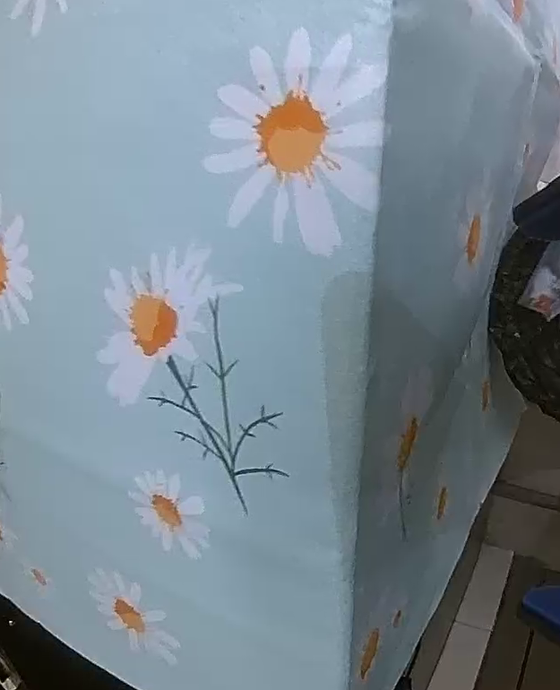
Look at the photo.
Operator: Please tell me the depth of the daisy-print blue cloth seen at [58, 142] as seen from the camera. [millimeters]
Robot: ~173 mm
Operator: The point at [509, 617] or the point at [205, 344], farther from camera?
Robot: the point at [509, 617]
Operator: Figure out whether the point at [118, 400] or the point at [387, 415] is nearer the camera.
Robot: the point at [387, 415]
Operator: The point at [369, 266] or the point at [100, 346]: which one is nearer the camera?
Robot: the point at [369, 266]
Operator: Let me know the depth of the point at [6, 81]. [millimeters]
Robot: ~180 mm
